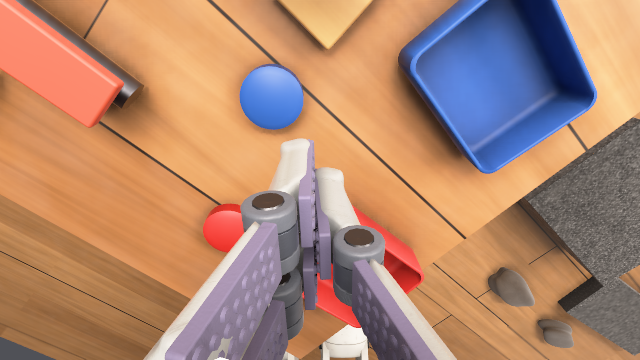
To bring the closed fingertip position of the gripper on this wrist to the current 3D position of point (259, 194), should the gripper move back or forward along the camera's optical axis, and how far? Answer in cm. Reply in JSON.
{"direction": "back", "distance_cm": 3.9}

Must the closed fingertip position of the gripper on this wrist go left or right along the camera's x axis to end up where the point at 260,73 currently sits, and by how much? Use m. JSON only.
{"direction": "left", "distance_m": 0.037}

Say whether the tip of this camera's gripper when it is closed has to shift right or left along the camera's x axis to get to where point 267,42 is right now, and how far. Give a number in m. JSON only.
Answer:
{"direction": "left", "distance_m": 0.033}

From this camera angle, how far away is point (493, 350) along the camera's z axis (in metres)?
1.639

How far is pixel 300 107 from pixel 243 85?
0.135 ft

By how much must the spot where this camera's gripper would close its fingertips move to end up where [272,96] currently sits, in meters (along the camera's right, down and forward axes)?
(-0.030, -0.067, 0.097)

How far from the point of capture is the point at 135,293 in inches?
53.82

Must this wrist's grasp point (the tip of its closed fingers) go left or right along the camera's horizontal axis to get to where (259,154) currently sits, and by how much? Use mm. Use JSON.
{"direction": "left", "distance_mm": 45}

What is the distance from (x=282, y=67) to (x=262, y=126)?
4.3 centimetres

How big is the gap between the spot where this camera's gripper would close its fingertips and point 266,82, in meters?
0.124

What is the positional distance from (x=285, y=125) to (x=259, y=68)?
0.138 feet

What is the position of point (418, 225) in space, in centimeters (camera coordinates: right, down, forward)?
(8.8, 4.1, 30.3)

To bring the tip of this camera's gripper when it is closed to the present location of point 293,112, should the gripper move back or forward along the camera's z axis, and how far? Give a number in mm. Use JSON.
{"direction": "forward", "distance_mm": 103}

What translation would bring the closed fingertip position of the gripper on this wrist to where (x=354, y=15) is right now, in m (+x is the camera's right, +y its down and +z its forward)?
(0.023, -0.111, 0.075)

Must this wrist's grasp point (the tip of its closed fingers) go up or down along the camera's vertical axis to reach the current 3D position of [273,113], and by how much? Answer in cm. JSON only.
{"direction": "up", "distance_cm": 5.6}

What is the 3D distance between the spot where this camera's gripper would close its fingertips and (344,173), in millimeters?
145

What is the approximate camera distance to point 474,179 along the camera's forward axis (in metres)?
0.283

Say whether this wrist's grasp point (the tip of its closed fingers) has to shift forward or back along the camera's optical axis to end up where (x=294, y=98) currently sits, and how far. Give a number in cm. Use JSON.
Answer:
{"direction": "forward", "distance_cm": 9.8}

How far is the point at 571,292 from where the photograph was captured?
1.466 m

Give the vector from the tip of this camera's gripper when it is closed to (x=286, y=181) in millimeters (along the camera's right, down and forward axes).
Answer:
(-8, -10, -31)
